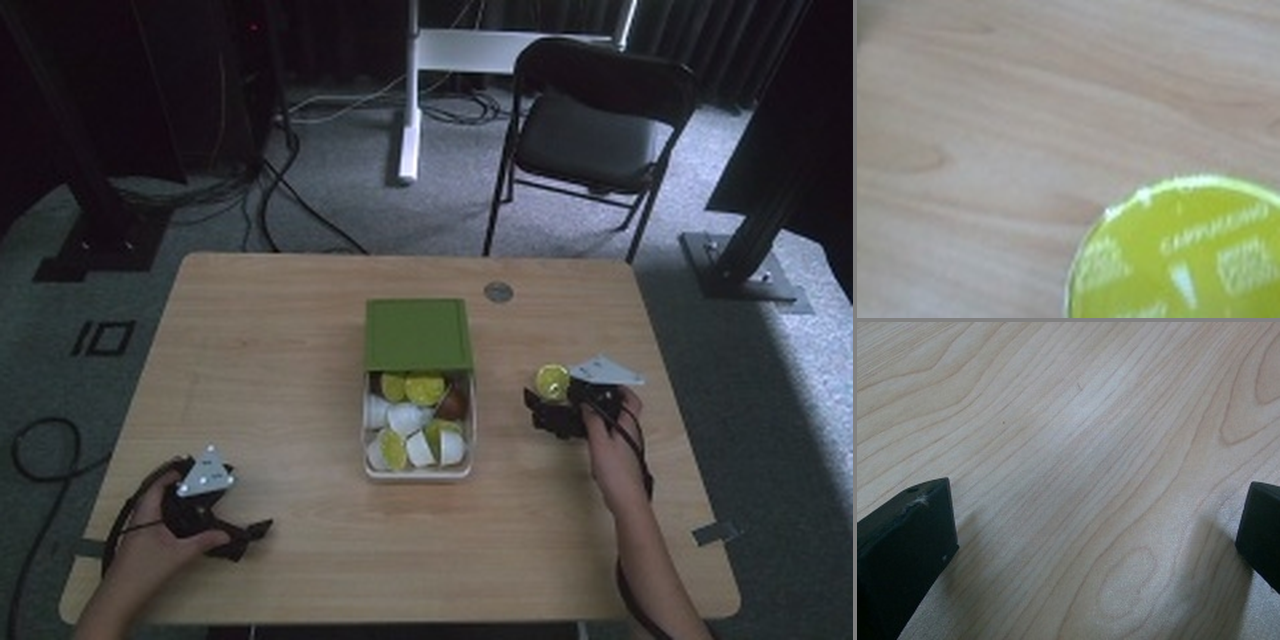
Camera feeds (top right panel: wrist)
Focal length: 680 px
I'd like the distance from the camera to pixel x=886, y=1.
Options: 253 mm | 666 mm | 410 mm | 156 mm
253 mm
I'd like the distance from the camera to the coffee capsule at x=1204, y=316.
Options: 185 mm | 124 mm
124 mm
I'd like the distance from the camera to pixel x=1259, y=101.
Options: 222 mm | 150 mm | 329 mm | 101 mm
222 mm
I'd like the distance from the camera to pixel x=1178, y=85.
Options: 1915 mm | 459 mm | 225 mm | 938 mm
225 mm
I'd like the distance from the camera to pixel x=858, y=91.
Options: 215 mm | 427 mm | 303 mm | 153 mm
215 mm
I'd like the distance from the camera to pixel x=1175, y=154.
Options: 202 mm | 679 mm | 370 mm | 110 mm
202 mm
